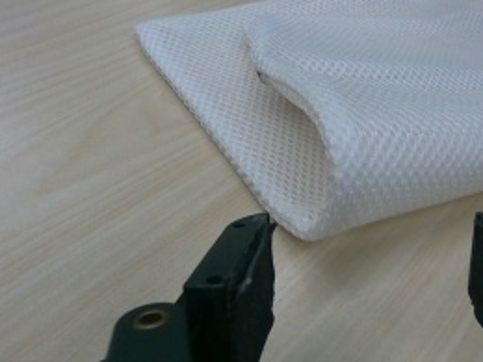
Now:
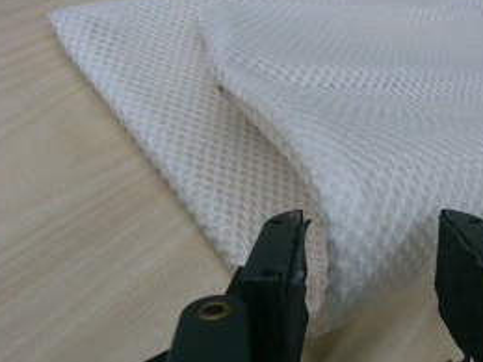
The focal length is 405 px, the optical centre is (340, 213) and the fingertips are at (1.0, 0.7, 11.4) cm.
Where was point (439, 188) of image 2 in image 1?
[419, 149]
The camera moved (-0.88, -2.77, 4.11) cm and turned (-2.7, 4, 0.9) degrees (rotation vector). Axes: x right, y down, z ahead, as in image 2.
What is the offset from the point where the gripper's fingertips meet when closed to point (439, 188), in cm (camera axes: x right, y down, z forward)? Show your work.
Same point in image 1: (419, 149)
Lens distortion: small
With the camera's turn undone = (419, 149) rotated by (2.7, -4, -0.9) degrees = (389, 129)
Parallax in y = 129 − 188 = -59 px
Pixels from centre = 129 − 213 = -84 px
Depth = (focal length × move down − pixels from centre × move ahead) ÷ parallax = (405 × (-2.77) − (-84) × 4.11) ÷ (-59) = (-1121.85 − (-345.24)) ÷ (-59) = -776.61 ÷ (-59) = 13.2 cm
Right of the camera = (x − centre x) × depth ÷ focal length = (439 − 340) × 13.2 ÷ 405 = 3.2 cm
Down from the camera = (y − centre y) × depth ÷ focal length = (188 − 213) × 13.2 ÷ 405 = -0.8 cm
Offset = (right, down, depth) − fingertips = (3.2, -0.8, 13.2) − (1.0, 0.7, 11.4) = (2.2, -1.5, 1.8) cm
Between the fingers? no
